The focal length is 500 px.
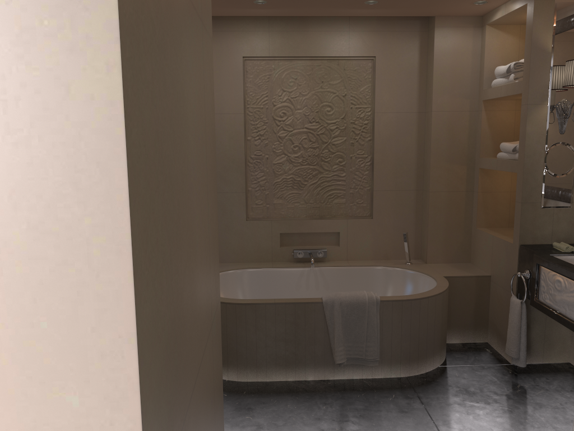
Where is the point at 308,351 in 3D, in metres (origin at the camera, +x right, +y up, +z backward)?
(0.14, -0.88, -3.24)

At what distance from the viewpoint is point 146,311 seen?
0.50 m

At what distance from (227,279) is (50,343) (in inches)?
140

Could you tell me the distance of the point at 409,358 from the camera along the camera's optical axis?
329 centimetres

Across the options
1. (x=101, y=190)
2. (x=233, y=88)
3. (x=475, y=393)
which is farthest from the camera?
(x=233, y=88)

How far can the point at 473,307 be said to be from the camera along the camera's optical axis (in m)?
3.80

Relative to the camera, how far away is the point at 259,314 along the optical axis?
3.19 metres

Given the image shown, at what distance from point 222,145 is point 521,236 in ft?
7.66

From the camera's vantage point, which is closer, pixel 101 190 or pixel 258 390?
pixel 101 190

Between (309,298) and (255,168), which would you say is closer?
(309,298)

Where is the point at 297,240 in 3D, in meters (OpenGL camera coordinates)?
(0.09, -0.21, -4.25)

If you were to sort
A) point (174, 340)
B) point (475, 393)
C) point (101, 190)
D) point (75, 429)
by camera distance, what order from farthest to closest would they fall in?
1. point (475, 393)
2. point (174, 340)
3. point (75, 429)
4. point (101, 190)

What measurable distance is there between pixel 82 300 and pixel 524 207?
3359 mm

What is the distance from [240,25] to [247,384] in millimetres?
2690

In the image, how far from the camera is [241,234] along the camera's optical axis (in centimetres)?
418

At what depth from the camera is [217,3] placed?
3.43 metres

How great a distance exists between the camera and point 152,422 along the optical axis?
1.71 feet

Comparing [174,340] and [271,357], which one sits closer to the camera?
[174,340]

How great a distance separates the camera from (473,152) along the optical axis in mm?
4007

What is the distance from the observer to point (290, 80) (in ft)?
13.2

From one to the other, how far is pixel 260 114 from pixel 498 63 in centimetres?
189

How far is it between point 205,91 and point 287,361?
8.28 ft

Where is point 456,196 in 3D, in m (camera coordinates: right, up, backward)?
(1.38, 0.15, -4.05)
